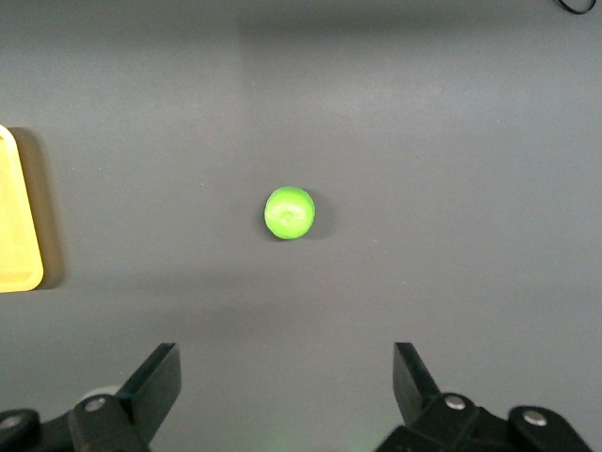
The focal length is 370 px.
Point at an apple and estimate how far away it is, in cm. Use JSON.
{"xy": [290, 212], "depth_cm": 52.0}
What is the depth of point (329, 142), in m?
0.565
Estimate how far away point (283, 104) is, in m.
0.555
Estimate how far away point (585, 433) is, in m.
0.657
